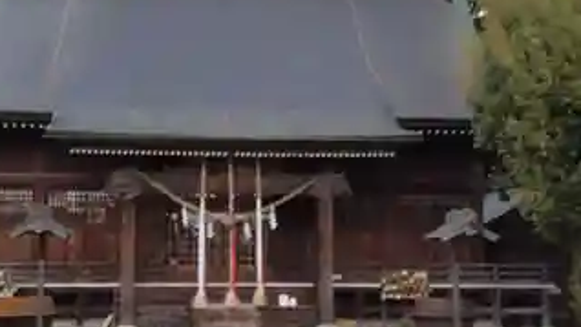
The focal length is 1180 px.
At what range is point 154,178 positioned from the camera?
2334cm

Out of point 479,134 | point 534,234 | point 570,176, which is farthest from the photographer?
point 534,234

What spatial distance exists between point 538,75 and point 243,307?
25.6ft

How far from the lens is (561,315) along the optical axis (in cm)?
2569

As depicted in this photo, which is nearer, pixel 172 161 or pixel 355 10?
pixel 172 161

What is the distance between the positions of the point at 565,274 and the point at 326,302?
19.5 ft

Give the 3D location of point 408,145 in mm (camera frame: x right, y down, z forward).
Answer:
(2383, -367, 24038)

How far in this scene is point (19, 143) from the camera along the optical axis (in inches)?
953

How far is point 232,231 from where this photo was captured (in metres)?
23.7

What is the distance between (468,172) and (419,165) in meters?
1.06

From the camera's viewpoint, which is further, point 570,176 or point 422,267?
point 422,267

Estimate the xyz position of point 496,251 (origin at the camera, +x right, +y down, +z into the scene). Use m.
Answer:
(4.53, 1.94, 26.19)

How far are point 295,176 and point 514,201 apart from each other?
433 cm

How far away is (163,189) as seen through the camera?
23.3 metres

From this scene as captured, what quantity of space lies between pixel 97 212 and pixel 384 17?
31.7 ft

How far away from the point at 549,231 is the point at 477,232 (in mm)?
2350

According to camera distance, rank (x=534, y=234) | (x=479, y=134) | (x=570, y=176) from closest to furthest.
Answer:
1. (x=570, y=176)
2. (x=479, y=134)
3. (x=534, y=234)

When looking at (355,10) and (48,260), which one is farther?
(355,10)

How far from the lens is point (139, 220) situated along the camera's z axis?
965 inches

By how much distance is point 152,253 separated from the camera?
2457 cm

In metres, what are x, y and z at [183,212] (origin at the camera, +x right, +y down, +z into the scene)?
(-2.19, 1.01, 23.98)

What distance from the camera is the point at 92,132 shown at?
22402 millimetres

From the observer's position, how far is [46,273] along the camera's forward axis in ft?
76.9
